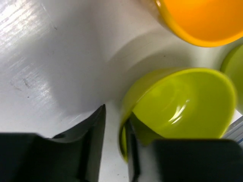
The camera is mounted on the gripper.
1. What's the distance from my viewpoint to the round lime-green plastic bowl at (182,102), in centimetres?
It's roughly 17.7 centimetres from the lens.
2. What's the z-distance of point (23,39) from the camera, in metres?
0.104 metres or so.
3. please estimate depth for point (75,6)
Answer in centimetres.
Point (75,6) sits about 10.6 centimetres away.
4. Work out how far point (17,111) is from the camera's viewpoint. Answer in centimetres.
The camera is 12.6 centimetres from point (17,111).
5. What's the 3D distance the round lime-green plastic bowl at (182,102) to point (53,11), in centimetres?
It's about 15.8 centimetres.
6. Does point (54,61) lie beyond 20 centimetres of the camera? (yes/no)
No.
